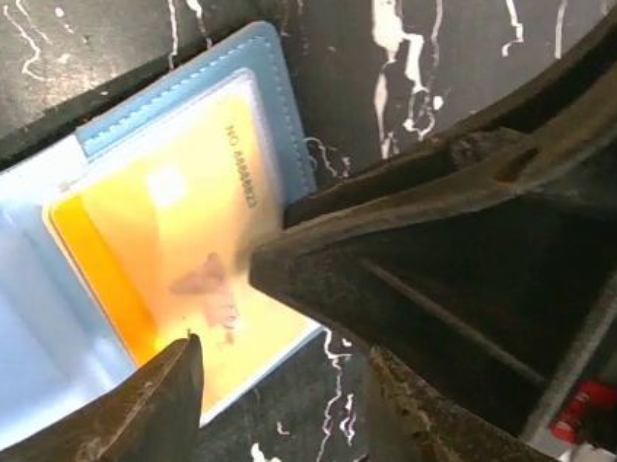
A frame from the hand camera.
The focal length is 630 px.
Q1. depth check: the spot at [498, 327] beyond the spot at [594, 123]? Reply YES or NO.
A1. YES.

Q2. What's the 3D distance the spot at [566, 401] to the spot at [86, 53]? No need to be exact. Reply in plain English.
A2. I get 127 mm.

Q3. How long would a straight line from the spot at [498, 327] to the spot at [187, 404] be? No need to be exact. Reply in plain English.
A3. It's about 67 mm.

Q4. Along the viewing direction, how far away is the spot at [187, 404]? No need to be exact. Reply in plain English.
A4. The depth is 122 mm.

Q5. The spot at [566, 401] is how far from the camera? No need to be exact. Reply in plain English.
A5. Roughly 130 mm.

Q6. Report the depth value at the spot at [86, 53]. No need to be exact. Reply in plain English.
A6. 139 mm or so.

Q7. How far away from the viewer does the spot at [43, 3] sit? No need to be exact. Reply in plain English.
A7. It's 130 mm away.

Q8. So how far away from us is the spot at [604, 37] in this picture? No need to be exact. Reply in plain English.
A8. About 131 mm from the camera.

